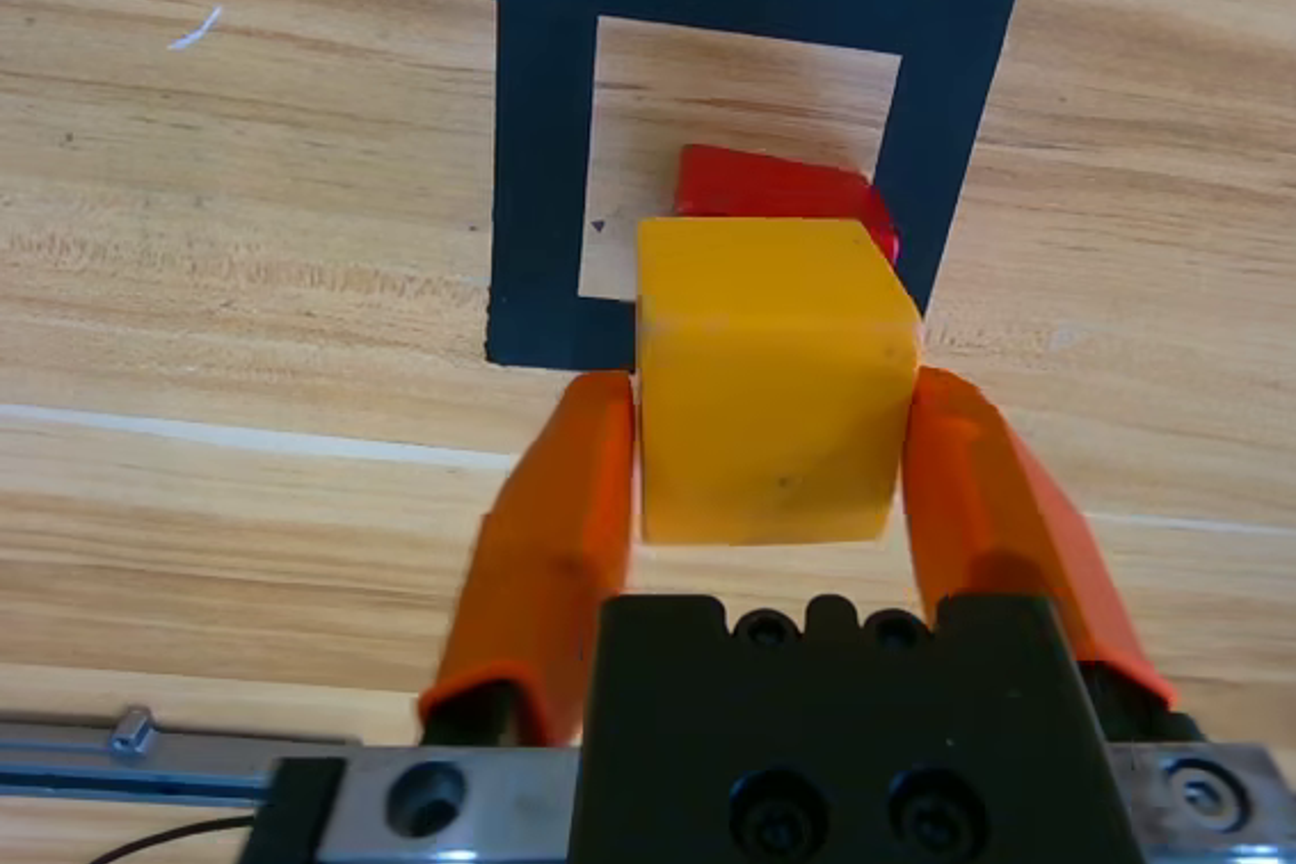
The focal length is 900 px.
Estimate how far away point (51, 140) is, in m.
0.186
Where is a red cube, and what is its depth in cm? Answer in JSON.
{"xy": [776, 190], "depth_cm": 18.4}
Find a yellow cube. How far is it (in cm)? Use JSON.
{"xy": [764, 380], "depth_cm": 12.9}
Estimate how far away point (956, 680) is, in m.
0.075
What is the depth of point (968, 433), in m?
0.120
